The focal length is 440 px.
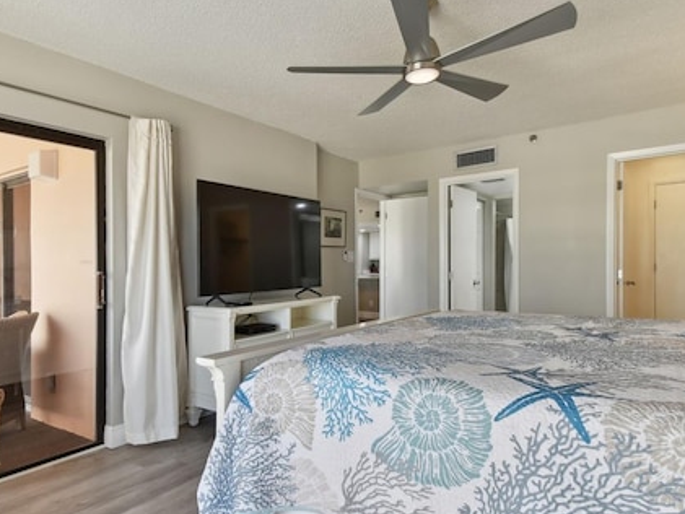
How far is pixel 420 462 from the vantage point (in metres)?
1.22

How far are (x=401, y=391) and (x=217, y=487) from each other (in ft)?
2.48

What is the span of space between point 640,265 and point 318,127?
3805 millimetres

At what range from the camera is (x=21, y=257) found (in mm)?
2615

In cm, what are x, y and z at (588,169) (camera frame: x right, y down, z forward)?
(218, -78, 403)

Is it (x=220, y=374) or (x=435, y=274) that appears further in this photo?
(x=435, y=274)

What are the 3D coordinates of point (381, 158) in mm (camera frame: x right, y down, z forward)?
(453, -1162, 5243)

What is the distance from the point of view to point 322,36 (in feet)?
7.99

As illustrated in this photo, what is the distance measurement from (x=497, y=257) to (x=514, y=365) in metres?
5.52

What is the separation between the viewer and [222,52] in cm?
261

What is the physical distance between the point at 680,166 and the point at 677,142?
1.37 meters

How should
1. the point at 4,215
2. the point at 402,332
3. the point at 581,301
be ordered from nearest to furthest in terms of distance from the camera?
1. the point at 402,332
2. the point at 4,215
3. the point at 581,301

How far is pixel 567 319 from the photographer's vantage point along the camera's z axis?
7.99 ft

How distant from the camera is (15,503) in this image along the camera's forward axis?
208 centimetres

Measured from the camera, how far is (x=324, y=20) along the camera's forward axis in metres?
2.28

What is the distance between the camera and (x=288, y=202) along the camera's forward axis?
153 inches

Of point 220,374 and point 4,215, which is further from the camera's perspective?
point 4,215

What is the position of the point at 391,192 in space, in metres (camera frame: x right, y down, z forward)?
(0.64, -0.86, 5.94)

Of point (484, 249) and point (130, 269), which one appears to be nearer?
point (130, 269)

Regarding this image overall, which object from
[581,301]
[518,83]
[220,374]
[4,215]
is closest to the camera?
[220,374]

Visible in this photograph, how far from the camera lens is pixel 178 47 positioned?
8.33 feet

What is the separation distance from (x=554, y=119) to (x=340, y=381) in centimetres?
355

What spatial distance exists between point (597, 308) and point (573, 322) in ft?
6.52
